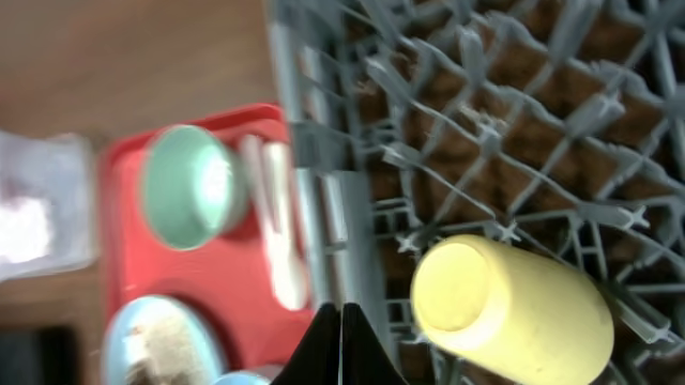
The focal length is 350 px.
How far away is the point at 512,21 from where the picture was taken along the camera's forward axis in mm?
248

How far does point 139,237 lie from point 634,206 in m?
0.475

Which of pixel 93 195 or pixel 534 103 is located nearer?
pixel 534 103

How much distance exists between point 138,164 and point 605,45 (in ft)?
1.535

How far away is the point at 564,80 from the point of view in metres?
0.238

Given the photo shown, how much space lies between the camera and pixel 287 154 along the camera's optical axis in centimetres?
32.8

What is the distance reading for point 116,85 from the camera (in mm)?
444

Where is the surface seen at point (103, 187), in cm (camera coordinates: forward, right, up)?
(44.7, -30.6, 0.5)

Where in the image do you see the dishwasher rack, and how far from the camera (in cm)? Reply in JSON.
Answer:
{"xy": [514, 118], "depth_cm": 24.9}

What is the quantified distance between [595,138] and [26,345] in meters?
0.683

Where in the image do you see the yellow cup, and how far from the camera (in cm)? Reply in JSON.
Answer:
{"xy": [514, 310], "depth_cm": 15.0}

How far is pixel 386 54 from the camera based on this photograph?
28.2 cm

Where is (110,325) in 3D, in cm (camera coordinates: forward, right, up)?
(43.9, -29.2, -17.2)

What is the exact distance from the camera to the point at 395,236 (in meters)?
0.277

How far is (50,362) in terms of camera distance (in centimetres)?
46.3

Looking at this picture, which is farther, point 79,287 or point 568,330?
point 79,287

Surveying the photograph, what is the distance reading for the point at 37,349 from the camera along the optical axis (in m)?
0.458

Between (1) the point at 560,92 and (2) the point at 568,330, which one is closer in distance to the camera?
(2) the point at 568,330

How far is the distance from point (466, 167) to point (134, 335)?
416mm
